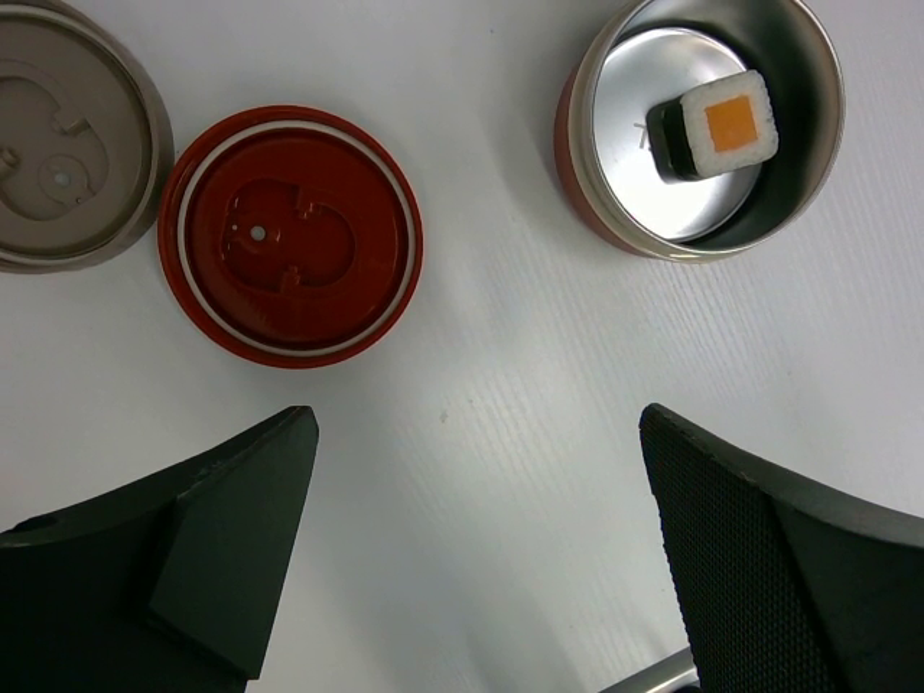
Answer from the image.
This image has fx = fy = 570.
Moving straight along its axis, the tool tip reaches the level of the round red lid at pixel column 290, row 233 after 13 centimetres.
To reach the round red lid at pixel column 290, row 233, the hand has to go left.
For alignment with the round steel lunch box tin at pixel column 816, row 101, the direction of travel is right.
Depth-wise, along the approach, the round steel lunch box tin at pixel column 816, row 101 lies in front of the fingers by 15 centimetres.
